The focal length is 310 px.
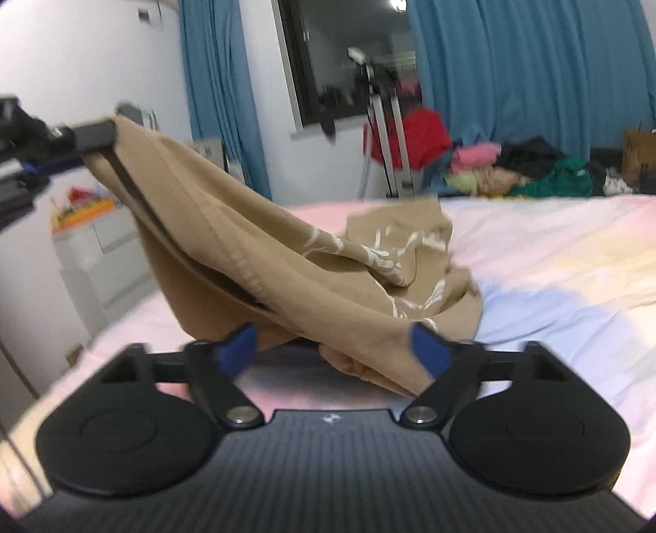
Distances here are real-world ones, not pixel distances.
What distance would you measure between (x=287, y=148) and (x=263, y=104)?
344mm

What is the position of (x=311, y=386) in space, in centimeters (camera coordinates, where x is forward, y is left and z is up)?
(25.3, 2.0, -11.8)

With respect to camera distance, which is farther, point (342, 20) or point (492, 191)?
point (342, 20)

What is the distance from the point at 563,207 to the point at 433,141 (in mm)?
815

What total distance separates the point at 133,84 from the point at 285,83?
0.960 metres

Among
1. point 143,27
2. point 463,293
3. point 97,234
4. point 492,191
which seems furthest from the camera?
point 143,27

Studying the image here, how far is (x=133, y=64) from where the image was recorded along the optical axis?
50.22 inches

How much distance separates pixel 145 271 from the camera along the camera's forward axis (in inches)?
43.26

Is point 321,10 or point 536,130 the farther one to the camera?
point 321,10

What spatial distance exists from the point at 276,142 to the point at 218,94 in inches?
20.74

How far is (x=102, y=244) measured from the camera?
913 millimetres

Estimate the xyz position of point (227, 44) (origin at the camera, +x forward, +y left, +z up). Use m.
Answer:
(1.549, 0.688, 1.359)

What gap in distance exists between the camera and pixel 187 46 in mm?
1594

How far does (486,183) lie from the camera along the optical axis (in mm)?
1097

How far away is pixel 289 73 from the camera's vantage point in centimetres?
164.1

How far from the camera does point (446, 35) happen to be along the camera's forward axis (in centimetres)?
115.9

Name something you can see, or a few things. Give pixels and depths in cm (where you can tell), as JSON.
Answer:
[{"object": "pink bed", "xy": [553, 254], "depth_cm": 37.0}, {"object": "tan garment", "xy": [262, 262]}]

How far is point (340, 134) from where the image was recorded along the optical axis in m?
1.680
